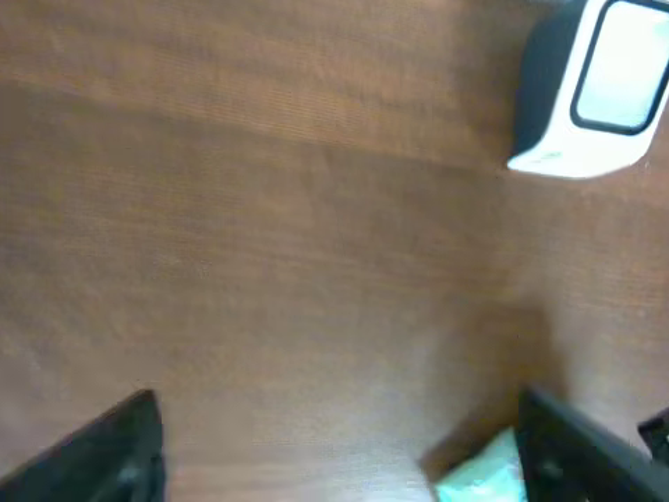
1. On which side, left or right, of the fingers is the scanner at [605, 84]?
right
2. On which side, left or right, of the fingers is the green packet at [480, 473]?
right
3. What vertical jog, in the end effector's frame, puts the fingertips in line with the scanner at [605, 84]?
up 40 millimetres
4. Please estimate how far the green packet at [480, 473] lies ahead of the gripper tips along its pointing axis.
169 millimetres
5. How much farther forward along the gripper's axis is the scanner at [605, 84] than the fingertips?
251 millimetres
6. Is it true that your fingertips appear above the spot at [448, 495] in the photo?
yes
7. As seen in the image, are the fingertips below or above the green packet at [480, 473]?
above
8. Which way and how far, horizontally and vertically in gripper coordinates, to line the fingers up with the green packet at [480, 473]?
right 108 millimetres and down 238 millimetres
